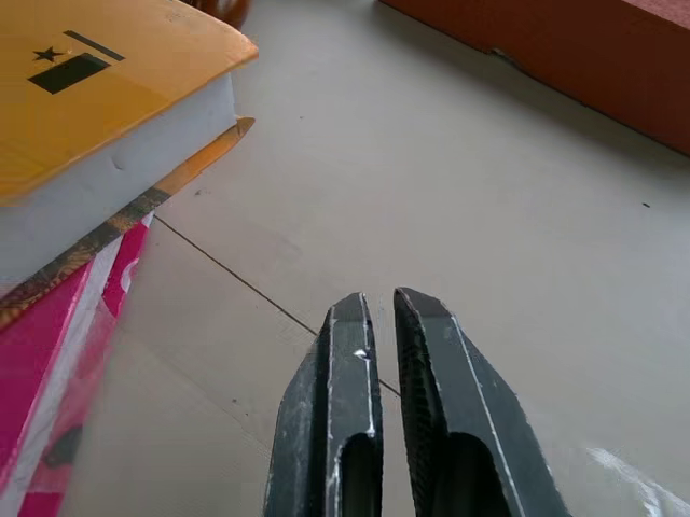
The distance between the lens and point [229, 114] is 16cm.
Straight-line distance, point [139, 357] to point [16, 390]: 3cm.
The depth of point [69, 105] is 12cm.
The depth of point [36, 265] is 11cm.
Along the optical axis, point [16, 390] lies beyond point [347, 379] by 3cm.
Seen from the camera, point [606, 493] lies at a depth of 12cm.
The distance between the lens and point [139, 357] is 12cm.
